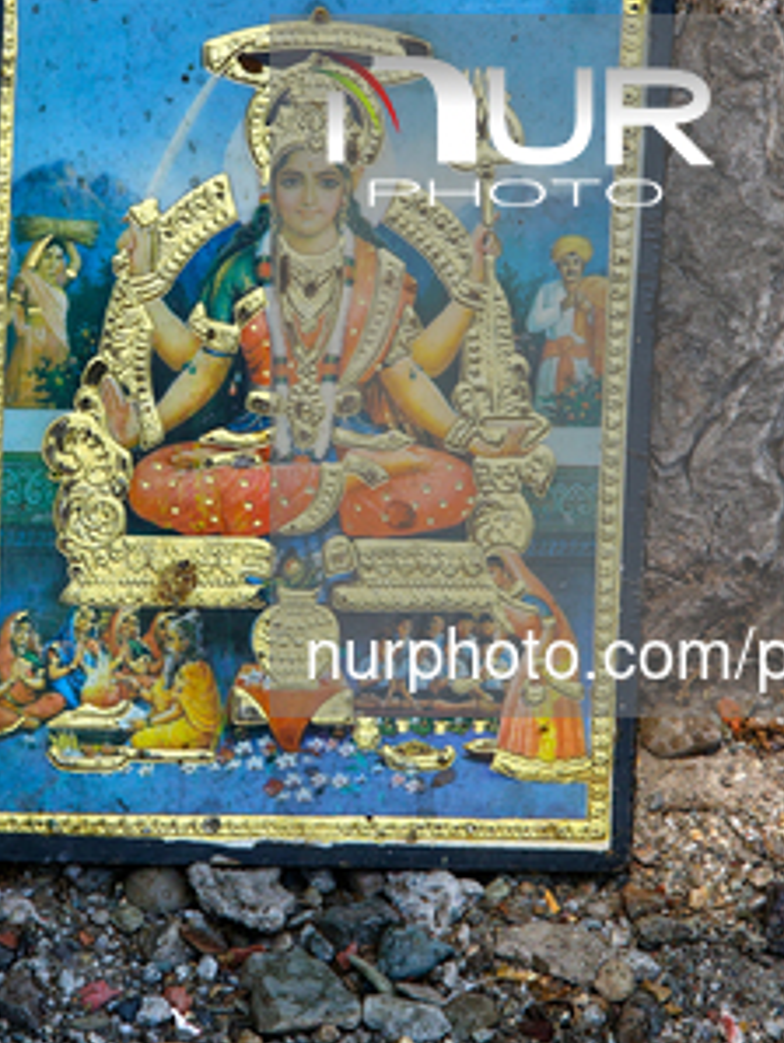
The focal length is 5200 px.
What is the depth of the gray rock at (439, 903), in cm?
140.0
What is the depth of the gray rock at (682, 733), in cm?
143.1
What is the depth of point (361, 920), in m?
1.390
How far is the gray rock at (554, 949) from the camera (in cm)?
138.8
